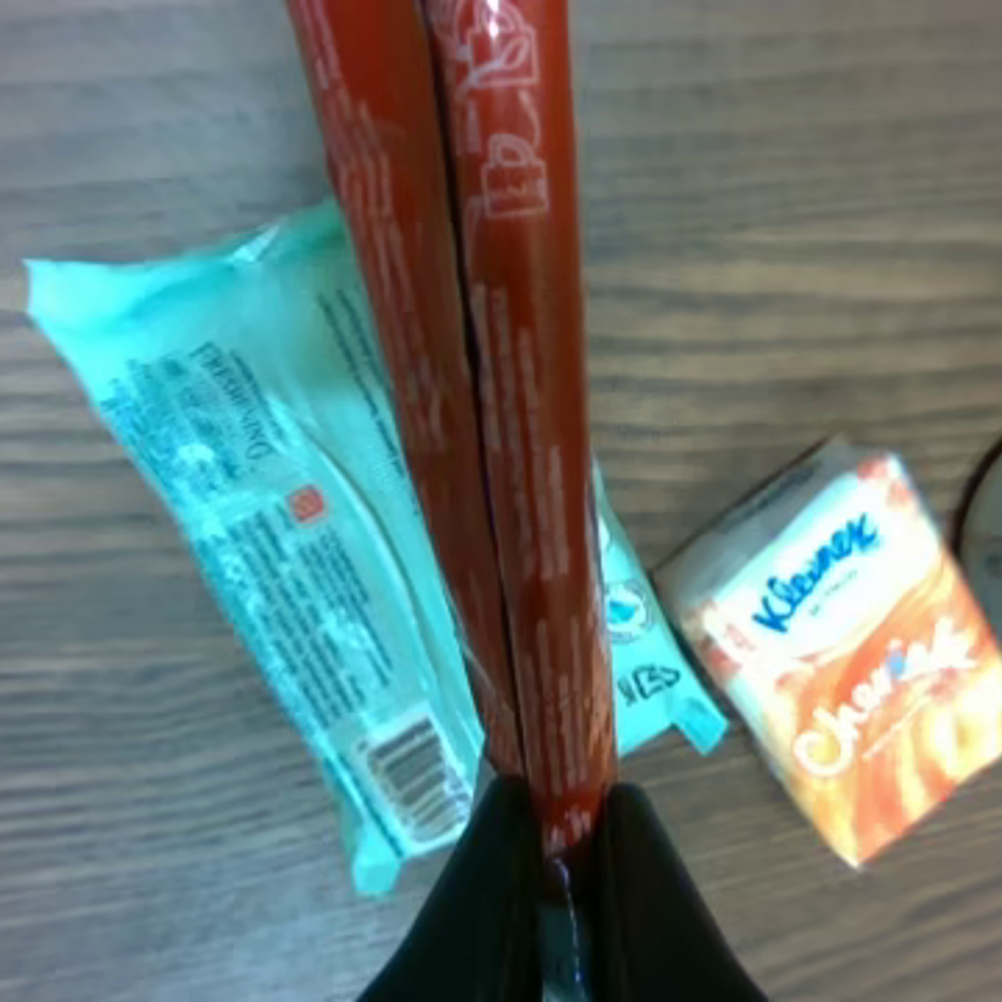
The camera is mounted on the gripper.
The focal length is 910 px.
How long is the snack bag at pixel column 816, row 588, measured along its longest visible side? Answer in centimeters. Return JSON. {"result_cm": 7.6}
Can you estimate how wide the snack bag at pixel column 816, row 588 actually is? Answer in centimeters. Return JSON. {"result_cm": 5.0}
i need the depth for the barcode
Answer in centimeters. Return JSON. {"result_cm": 16.2}
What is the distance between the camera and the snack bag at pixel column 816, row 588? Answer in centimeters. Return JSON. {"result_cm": 17.1}
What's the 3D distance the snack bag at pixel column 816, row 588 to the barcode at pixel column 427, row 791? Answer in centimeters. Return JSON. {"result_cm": 8.1}
